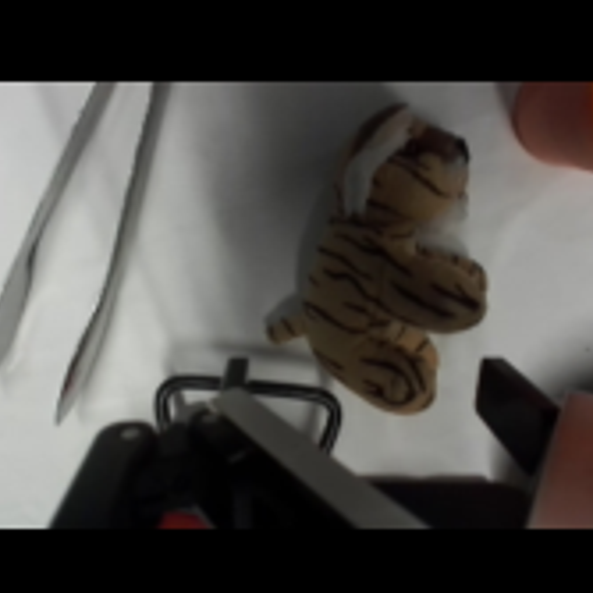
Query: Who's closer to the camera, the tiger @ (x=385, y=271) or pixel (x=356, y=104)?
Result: The tiger @ (x=385, y=271), I think.
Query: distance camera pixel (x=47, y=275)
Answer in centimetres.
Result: About 25.1 centimetres from the camera.
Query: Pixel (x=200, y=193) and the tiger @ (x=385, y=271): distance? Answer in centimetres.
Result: Estimated: 11.6 centimetres.
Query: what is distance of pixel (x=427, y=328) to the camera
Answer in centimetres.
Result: The camera is 18.1 centimetres from pixel (x=427, y=328).
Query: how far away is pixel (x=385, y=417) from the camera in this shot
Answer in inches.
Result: Somewhere near 10.7 inches.
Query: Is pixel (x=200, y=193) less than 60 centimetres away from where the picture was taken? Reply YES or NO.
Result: YES
